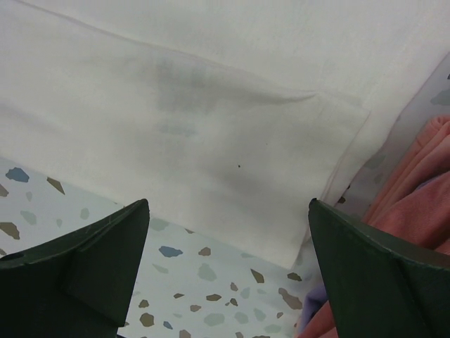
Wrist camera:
Right now, the cloth near (228, 151) is 58 mm from the gripper tips.
